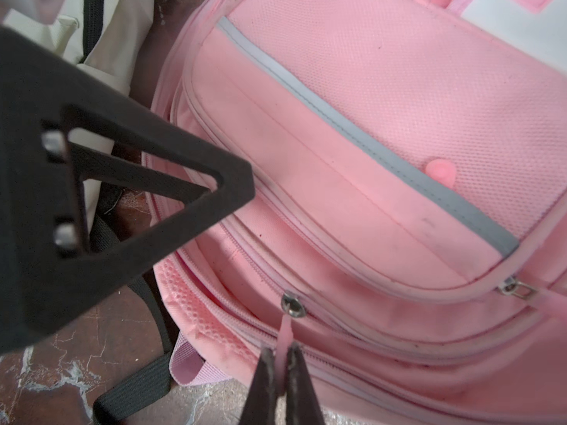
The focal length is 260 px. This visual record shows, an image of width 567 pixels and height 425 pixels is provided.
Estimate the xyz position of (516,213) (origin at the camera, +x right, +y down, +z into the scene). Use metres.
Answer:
(0.099, 0.000, 0.112)

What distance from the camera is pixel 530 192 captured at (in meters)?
0.114

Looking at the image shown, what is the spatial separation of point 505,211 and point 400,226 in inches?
1.70

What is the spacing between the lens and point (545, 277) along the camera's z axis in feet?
0.359

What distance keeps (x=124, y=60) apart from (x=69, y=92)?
0.703 feet

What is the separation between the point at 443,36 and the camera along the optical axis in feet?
0.485

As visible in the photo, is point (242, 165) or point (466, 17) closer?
point (242, 165)

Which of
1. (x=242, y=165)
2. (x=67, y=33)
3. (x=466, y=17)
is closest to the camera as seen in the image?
(x=242, y=165)

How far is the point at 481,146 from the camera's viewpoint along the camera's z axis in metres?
0.126

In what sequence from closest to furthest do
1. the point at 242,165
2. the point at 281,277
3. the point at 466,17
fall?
1. the point at 242,165
2. the point at 281,277
3. the point at 466,17

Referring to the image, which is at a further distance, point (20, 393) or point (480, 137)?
point (20, 393)

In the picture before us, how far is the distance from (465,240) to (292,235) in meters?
0.075

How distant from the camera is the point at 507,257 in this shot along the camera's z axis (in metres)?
0.107

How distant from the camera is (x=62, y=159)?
0.065m

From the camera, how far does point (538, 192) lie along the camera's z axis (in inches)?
4.47

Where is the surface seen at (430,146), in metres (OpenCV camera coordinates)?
(0.074, -0.031, 0.133)

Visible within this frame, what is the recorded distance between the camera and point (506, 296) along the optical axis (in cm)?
11.1

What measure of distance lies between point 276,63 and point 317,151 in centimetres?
6.5

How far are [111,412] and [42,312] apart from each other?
216mm

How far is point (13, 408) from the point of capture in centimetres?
23.1

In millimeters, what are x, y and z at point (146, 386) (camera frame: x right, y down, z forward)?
(-105, 125, 199)

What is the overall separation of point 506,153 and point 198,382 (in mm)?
231
